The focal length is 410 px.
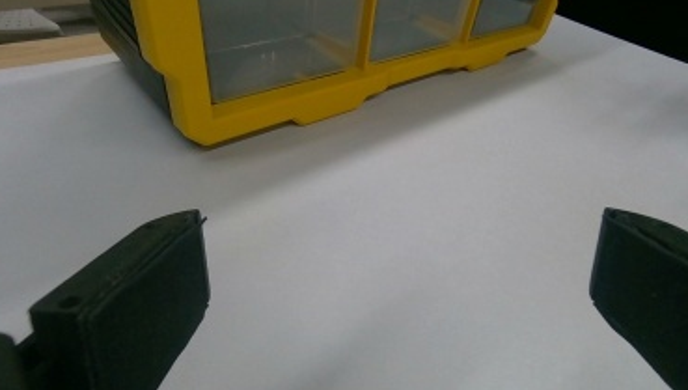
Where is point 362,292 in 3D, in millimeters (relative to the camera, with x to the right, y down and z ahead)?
(8, 44, 181)

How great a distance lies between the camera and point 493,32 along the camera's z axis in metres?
0.380

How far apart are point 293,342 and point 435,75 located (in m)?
0.278

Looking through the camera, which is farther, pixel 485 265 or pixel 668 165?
pixel 668 165

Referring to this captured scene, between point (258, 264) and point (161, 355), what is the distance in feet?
0.377

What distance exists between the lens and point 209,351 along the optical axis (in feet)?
0.505

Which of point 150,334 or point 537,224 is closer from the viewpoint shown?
point 150,334

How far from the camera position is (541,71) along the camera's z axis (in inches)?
15.51

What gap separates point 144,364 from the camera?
67 millimetres

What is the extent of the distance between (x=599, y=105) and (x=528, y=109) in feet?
0.255

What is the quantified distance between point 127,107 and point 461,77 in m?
0.270

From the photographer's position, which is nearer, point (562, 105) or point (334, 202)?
point (334, 202)

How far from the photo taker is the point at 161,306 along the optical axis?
72 mm

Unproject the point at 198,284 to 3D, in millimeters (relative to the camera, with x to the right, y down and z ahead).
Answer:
(-30, 19, 85)

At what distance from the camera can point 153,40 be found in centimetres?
18.5

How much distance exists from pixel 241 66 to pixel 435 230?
0.474 ft

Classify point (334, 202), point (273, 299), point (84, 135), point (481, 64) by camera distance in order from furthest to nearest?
point (481, 64) > point (84, 135) > point (334, 202) > point (273, 299)

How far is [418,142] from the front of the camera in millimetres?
277

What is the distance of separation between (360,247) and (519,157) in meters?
0.145

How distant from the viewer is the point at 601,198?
250 millimetres

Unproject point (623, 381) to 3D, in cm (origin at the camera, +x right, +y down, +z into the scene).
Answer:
(11.5, 7.6, 16.0)

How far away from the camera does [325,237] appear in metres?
0.203

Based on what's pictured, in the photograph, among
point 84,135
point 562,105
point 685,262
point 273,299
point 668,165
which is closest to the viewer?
point 685,262
